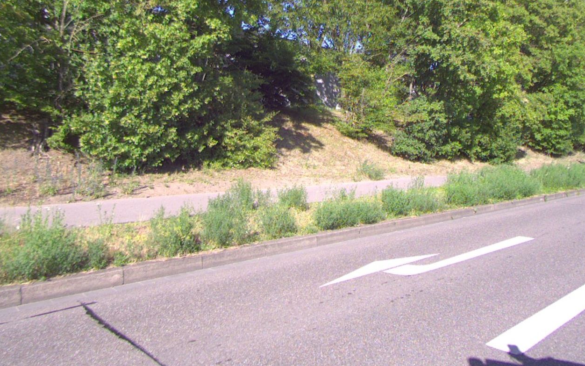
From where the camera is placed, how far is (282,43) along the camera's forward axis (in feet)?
51.9

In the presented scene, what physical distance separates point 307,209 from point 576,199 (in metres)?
8.95

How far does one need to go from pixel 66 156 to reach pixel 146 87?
2445 mm

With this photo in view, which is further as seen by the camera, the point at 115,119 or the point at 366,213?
the point at 115,119

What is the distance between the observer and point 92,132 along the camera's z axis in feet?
37.5

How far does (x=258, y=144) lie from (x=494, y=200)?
6.21 meters

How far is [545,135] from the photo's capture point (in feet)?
92.2

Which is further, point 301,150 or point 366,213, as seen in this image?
point 301,150

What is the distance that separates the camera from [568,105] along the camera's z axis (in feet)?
90.8

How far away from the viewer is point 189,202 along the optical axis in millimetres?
8945

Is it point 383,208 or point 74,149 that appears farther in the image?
point 74,149

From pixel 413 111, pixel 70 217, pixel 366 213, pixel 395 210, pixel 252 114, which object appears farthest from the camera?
pixel 413 111

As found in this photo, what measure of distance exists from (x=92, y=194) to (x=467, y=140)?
634 inches

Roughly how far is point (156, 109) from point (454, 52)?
10.8 meters

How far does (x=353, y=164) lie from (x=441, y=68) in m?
5.40

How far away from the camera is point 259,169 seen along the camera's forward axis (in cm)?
1287

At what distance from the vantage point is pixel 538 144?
30.1m

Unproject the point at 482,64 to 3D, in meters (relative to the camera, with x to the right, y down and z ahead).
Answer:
(7.02, -4.21, 17.21)

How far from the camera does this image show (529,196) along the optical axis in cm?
1261

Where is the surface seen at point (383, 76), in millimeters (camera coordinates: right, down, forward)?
(4291, -4839, 21737)

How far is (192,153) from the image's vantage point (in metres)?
12.2

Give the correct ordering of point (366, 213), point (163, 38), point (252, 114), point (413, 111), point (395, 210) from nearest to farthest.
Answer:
point (366, 213) → point (395, 210) → point (163, 38) → point (252, 114) → point (413, 111)

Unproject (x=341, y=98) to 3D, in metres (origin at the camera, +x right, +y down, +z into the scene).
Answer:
(2.55, -4.22, 23.99)
